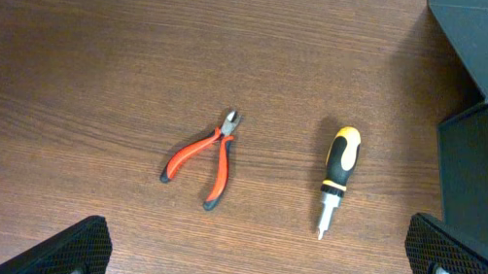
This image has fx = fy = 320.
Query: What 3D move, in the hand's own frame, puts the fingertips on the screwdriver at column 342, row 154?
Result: Measured from the fingertips in the end effector's frame, the screwdriver at column 342, row 154 lies 8.5 centimeters to the right, 10.3 centimeters down and 20.4 centimeters forward.
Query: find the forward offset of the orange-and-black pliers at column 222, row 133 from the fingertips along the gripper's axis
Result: Something like 23.6 centimeters.
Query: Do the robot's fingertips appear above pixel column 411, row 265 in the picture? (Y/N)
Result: Y.
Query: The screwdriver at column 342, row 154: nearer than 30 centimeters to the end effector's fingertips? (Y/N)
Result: Y
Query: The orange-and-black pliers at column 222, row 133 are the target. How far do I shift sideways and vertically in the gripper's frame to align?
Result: To line the gripper up with the orange-and-black pliers at column 222, row 133 in its own frame, it should move 4.1 centimeters to the left and 9.5 centimeters down.
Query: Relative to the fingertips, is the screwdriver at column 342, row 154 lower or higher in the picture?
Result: In the picture, the screwdriver at column 342, row 154 appears higher than the fingertips.
